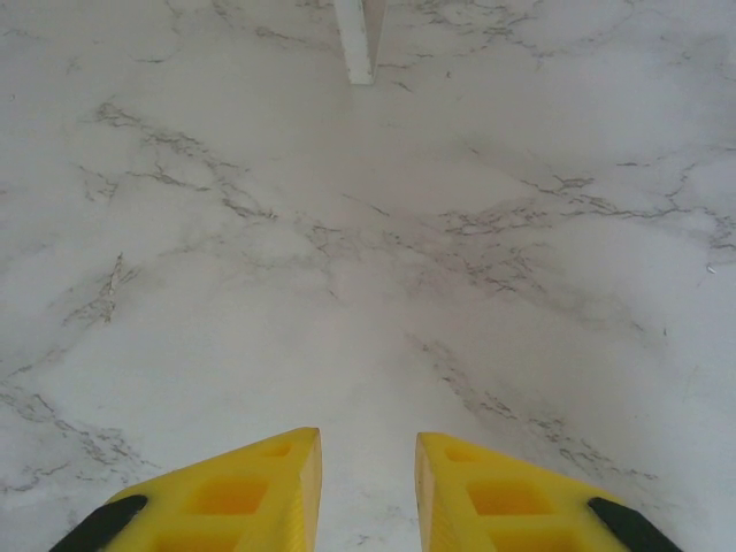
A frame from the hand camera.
Distance of the point at [355, 74] relative to the white shelf leg at pixel [358, 39]? about 2.4 centimetres
What is the true 3D distance from the point at [240, 211] to the point at [476, 336]? about 12.6 centimetres
The white shelf leg at pixel [358, 39] is how far from the camera? about 20.2 centimetres
From the camera, how far is the point at [476, 336]? about 19.4 centimetres
the depth at the point at [376, 82]? about 23.4 centimetres
Estimate depth: the point at [69, 283]. about 21.9 centimetres
Need depth of the point at [240, 211] from the camera. about 22.1 centimetres
